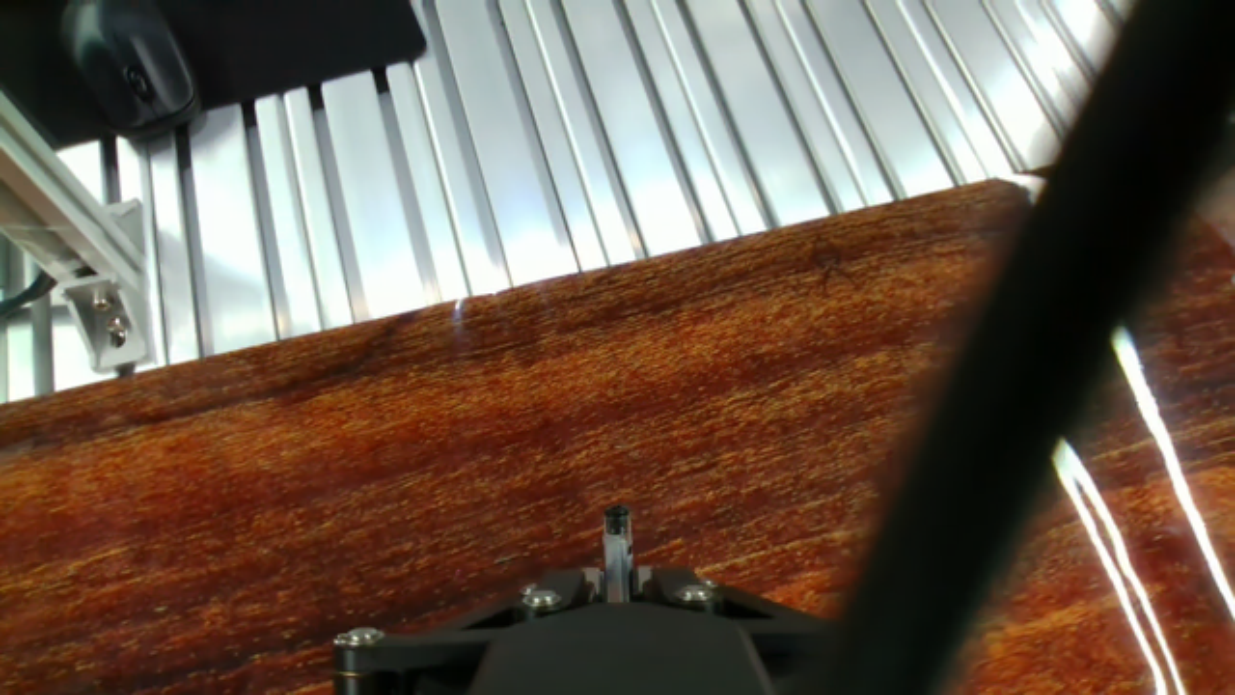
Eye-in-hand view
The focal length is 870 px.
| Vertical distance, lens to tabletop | 43.3 cm |
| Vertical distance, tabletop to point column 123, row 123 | 1.6 cm |
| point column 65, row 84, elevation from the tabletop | 1.6 cm |
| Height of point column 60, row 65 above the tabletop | 2.2 cm |
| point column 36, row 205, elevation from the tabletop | 9.6 cm |
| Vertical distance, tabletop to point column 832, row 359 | 0.0 cm |
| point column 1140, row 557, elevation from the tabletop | 0.0 cm |
